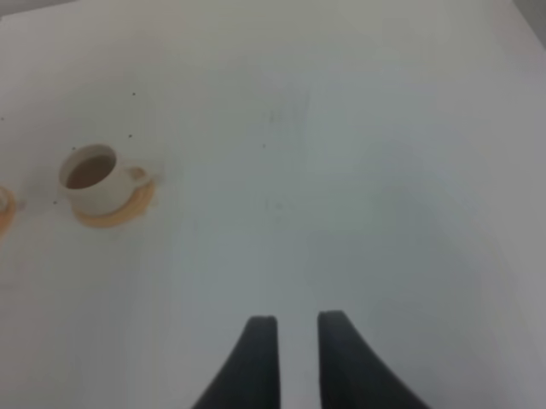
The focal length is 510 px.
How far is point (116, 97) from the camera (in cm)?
57.6
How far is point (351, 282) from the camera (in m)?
0.400
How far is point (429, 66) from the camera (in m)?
0.550
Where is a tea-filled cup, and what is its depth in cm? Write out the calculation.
Position in the image: (90, 176)
Edge pixels: (76, 150), (125, 203)
Size in pixels = sqrt((125 - 76)^2 + (203 - 150)^2) = 72 px
True size: about 6.5 cm
Depth = focal length * true size / size in pixels = 510 * 6.5 / 72 = 46.0 cm
